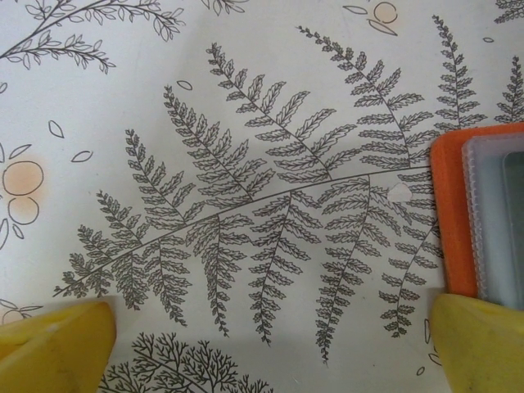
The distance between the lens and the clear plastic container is 0.090 m.
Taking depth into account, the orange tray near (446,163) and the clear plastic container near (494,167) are 0.012 m apart.
